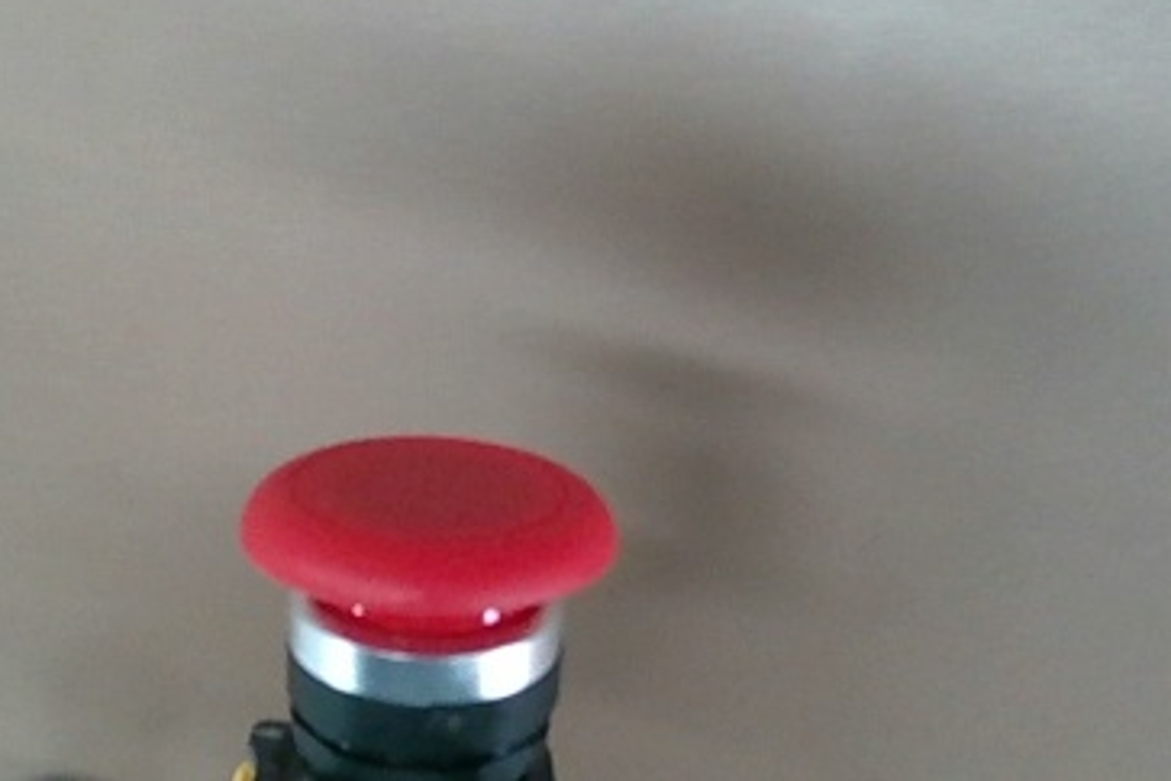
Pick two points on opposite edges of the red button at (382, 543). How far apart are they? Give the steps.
Actual span ≈ 4.1 cm
Edges: (243, 543), (614, 543)
Apparent span = 614 − 243 = 371 px
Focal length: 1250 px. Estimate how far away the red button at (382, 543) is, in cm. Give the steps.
Distance = focal length × actual span ÷ apparent span = 1250 × 4.1 ÷ 371 = 13.8 cm
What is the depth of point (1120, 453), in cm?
25.0
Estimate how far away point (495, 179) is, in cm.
25.8
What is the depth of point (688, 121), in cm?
24.6
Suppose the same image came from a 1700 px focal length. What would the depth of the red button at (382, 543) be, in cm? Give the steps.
Distance = focal length × actual span ÷ apparent span = 1700 × 4.1 ÷ 371 = 18.8 cm
